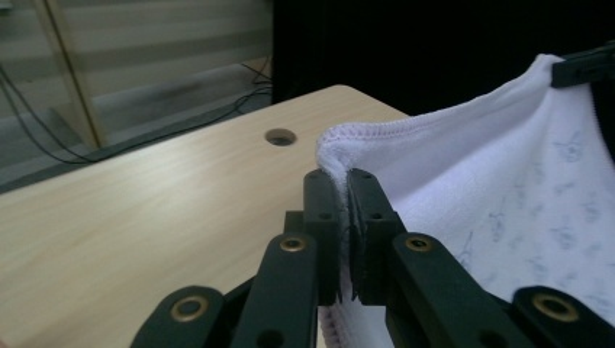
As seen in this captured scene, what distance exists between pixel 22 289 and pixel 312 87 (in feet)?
4.446

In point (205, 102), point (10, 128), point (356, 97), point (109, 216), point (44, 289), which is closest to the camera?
point (44, 289)

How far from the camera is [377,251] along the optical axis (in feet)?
0.253

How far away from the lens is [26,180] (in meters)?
1.175

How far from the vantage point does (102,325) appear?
251 millimetres

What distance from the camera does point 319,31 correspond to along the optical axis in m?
1.340

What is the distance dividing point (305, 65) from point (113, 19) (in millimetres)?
783

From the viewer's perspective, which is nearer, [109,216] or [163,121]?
[109,216]

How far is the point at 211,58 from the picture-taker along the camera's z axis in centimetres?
161.5

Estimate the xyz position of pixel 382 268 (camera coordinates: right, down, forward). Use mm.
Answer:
(18, 23, 78)

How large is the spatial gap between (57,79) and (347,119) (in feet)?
3.840

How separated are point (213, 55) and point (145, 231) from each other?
1490 mm

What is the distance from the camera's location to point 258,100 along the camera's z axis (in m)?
1.931

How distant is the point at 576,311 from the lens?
53 millimetres

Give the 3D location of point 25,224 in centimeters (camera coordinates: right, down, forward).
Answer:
(-28.4, 5.0, 31.4)

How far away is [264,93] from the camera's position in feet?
6.589

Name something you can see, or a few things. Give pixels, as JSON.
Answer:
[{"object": "towel", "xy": [508, 189]}]
